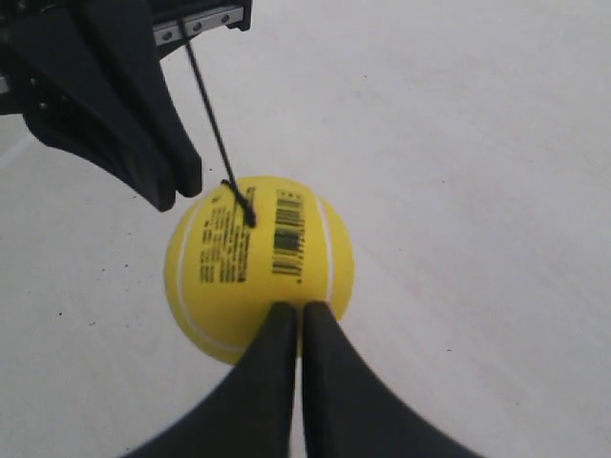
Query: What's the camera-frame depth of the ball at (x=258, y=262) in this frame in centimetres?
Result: 11.7 cm
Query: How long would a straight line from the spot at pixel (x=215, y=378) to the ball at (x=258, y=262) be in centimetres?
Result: 12.9 cm
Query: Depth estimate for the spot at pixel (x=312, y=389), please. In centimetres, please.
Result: 8.3 cm
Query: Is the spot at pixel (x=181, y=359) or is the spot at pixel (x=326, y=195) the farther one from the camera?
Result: the spot at pixel (x=326, y=195)
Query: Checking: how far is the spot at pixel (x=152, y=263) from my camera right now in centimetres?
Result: 27.6 cm
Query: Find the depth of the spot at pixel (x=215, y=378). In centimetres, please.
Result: 22.4 cm
